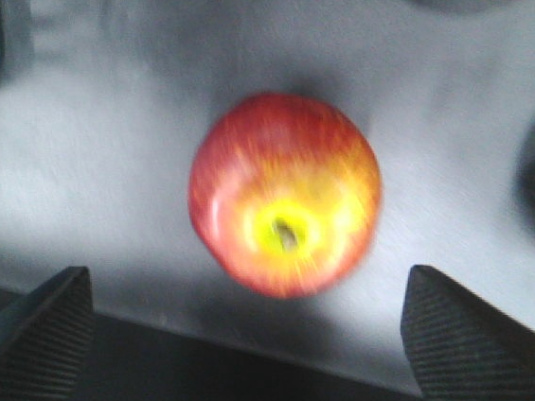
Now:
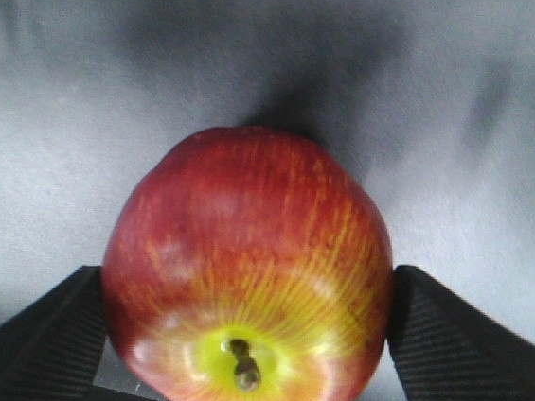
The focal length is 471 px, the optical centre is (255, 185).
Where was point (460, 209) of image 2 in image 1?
[421, 167]
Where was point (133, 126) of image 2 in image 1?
[187, 95]
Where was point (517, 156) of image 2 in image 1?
[460, 129]
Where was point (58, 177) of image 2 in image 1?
[123, 133]
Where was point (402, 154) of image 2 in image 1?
[382, 125]
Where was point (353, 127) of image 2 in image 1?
[349, 103]
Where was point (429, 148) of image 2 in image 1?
[401, 121]
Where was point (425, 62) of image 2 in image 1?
[400, 60]
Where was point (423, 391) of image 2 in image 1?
on the gripper
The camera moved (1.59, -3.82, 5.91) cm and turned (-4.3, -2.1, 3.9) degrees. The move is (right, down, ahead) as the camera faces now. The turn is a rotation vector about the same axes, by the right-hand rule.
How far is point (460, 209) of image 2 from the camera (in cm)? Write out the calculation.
In image 1: (421, 167)
Lens distortion: small
Without the rotation = (421, 167) rotated by (4.3, 2.1, -3.9) degrees = (439, 119)
Shift in y = 119 - 209 = -90 px
Pixels from centre = 119 - 185 = -66 px
Depth = (focal length · move down - pixels from centre · move ahead) / shift = (471 · (-3.82) - (-66) · 5.91) / (-90) = (-1799.22 - (-390.06)) / (-90) = -1409.16 / (-90) = 15.7 cm
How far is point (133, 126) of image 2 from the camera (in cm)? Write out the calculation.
In image 1: (187, 95)
Lens distortion: small
Without the rotation = (187, 95) rotated by (4.3, 2.1, -3.9) degrees = (196, 63)
Shift in x = 196 - 133 = 63 px
Pixels from centre = 196 - 255 = -59 px
Depth = (focal length · move right - pixels from centre · move ahead) / shift = (471 · 1.59 - (-59) · 5.91) / 63 = (748.89 - (-348.69)) / 63 = 1097.58 / 63 = 17.4 cm
